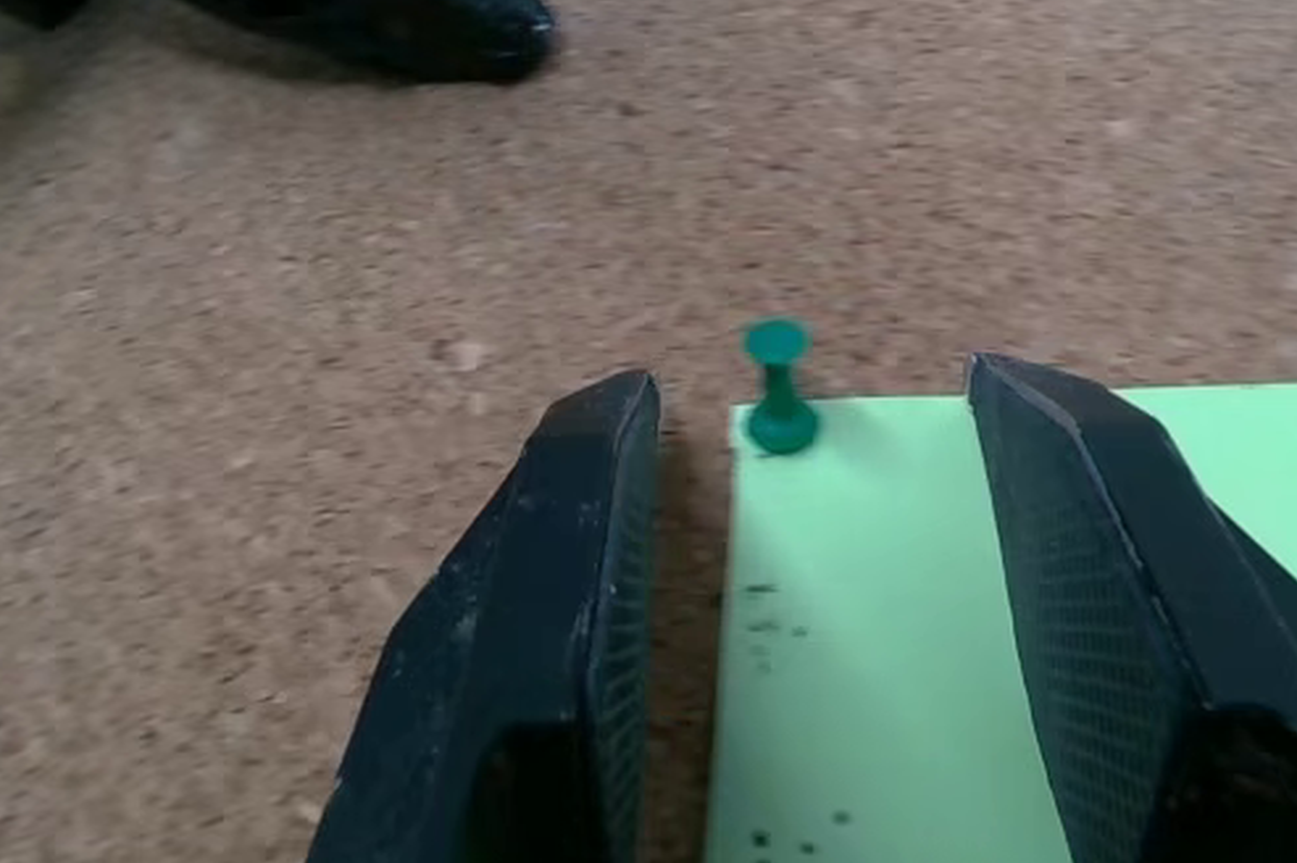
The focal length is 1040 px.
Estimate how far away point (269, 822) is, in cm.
8.9
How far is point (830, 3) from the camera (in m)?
0.154
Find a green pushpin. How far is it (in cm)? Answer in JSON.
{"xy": [785, 422], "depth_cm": 10.7}
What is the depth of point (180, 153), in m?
0.148
